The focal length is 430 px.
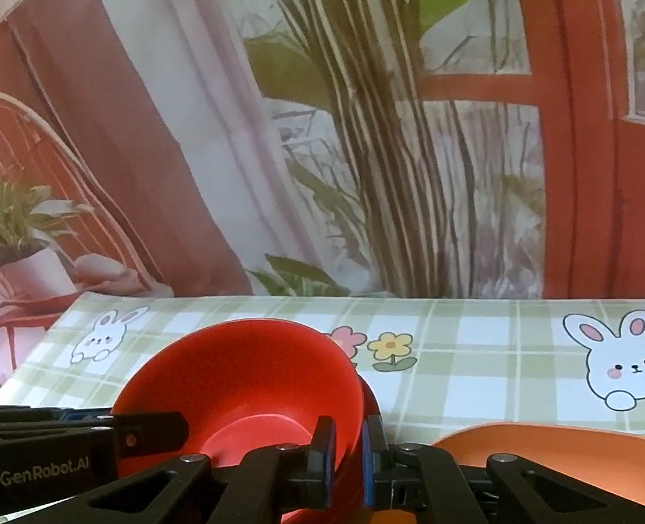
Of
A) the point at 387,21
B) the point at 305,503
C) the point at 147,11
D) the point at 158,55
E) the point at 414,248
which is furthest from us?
the point at 414,248

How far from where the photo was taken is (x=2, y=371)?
66.5 centimetres

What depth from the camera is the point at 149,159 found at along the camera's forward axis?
1.186 ft

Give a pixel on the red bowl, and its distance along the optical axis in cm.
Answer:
[253, 379], 19.6 cm

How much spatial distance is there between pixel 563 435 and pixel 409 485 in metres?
0.11

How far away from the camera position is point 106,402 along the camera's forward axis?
31.2cm

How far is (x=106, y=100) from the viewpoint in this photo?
0.33m

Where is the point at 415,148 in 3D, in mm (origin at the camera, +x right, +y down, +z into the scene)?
(64, -81, 296)

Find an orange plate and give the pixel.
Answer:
(590, 472)

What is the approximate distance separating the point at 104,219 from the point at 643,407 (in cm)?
49.3

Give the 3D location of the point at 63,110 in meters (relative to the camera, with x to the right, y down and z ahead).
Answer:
(-0.239, -0.148, 0.335)

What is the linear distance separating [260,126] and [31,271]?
16.32 inches

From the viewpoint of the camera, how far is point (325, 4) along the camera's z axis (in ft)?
0.80

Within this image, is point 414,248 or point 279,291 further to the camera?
point 279,291

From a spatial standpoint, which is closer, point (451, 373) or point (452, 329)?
point (451, 373)

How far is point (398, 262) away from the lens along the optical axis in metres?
0.36

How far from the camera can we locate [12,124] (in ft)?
1.15

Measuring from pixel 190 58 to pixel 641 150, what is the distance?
320 mm

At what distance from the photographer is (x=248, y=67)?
0.29 meters
